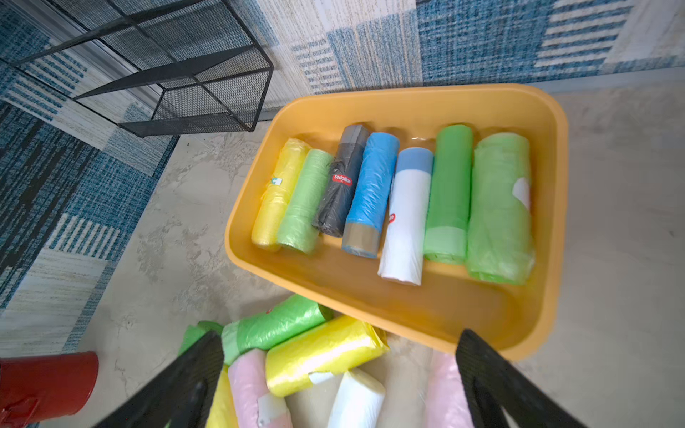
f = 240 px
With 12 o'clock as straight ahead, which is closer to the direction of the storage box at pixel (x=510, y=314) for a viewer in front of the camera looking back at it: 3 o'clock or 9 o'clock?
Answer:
9 o'clock
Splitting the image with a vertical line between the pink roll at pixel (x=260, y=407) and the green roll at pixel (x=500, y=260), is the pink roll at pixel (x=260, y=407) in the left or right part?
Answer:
left
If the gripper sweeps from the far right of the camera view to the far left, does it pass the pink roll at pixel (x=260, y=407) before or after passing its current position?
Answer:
after
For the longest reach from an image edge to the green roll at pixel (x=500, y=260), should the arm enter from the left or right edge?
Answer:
left
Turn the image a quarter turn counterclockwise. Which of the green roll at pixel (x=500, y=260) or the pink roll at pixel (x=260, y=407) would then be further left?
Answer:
the green roll
